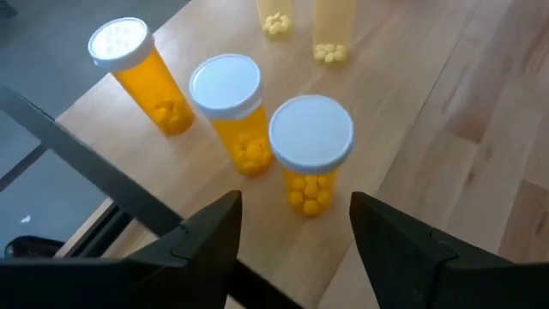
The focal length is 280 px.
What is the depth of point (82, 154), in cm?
12.4
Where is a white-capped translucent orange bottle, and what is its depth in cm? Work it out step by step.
Position in the image: (336, 33)
Endpoints: (313, 32), (352, 32)
Size in pixels = 352 − 313 = 39 px
True size ≈ 2.2 cm
Depth = focal length × true size ÷ size in pixels = 280 × 2.2 ÷ 39 = 15.8 cm
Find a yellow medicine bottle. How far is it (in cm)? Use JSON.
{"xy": [123, 51], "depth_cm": 11.4}
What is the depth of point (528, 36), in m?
0.355
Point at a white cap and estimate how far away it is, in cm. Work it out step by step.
Position in the image: (226, 90)
Endpoints: (189, 86), (261, 86)
Size in pixels = 261 − 189 = 72 px
True size ≈ 2.6 cm
Depth = focal length × true size ÷ size in pixels = 280 × 2.6 ÷ 72 = 10.1 cm
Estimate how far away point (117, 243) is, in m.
0.263
